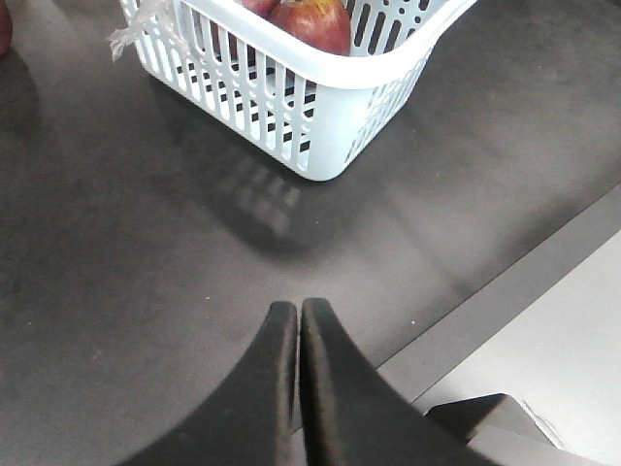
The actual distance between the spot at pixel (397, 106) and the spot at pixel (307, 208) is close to 129 millimetres.
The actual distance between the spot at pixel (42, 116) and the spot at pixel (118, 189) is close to 108 millimetres.
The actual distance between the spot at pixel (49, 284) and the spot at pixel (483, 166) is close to 366 millimetres.
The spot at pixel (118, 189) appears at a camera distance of 387 millimetres.
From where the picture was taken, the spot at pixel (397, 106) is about 431 millimetres away.
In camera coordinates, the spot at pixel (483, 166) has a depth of 431 millimetres.
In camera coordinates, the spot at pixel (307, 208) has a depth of 394 millimetres.
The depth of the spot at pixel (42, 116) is 420 millimetres.
